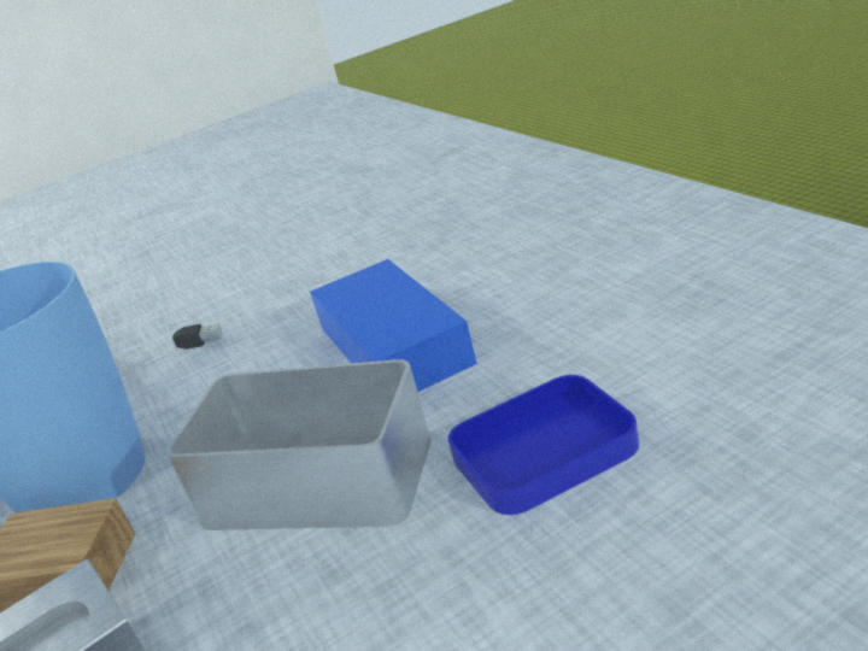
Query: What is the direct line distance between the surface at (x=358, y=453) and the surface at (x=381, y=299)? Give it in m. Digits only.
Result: 0.15
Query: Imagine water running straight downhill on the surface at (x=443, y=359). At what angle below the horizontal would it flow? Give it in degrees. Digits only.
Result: 90
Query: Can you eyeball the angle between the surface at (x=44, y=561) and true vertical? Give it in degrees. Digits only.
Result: 90
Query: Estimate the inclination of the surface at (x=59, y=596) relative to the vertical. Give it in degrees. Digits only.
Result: 90
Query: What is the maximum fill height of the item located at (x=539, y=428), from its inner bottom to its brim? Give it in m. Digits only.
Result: 0.01
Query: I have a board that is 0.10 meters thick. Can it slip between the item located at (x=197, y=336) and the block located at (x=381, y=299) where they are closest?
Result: nope
